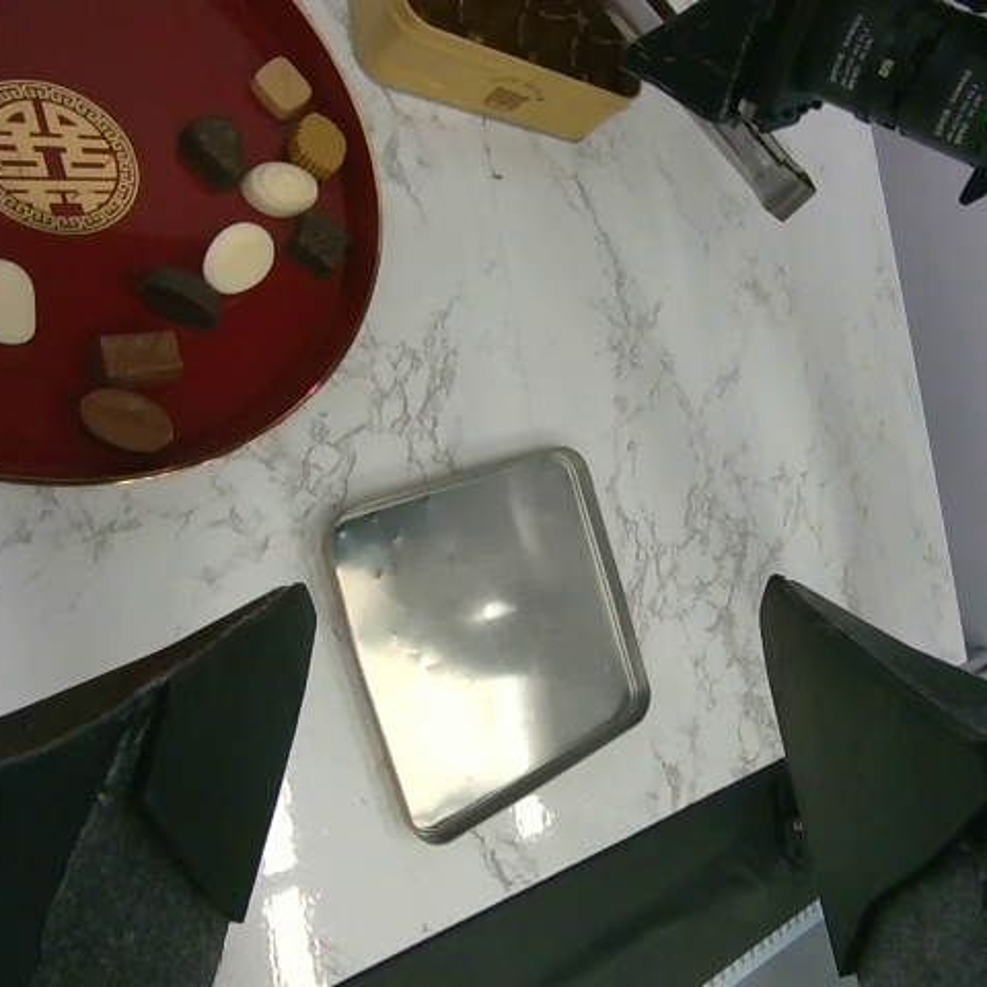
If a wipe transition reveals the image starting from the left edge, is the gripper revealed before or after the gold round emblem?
After.
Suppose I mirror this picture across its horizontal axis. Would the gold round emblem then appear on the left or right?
Left.
